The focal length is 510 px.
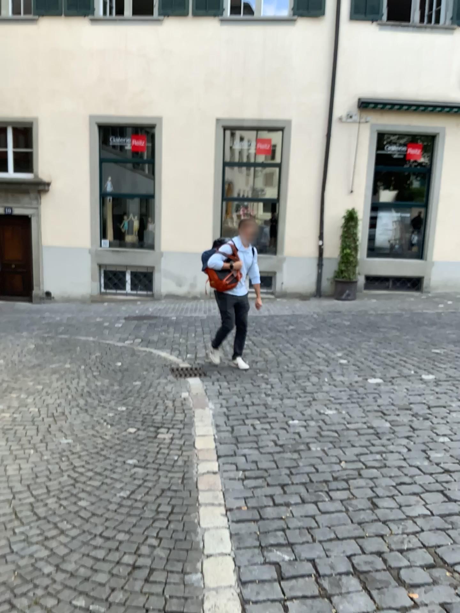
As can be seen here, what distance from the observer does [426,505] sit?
108 inches

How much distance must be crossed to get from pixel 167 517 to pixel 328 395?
2449 millimetres

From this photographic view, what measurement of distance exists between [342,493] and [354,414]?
1399 mm

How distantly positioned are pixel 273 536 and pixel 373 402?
2308 millimetres

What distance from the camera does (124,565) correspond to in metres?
2.27

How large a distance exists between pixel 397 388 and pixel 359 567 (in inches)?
114

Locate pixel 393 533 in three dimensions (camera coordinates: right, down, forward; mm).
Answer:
(784, 1110, 2490)

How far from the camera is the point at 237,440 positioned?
3.75 metres

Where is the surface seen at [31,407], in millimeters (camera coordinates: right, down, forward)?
(-1686, 864, 4340)

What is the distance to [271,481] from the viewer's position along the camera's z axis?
10.1 ft

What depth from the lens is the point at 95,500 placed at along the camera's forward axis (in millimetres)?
2844

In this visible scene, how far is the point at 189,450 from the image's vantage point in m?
3.58

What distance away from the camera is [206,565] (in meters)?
2.27

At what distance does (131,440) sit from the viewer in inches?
147

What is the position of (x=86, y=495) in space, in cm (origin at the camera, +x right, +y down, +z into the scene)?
(-81, 108, 289)

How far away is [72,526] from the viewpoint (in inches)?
101
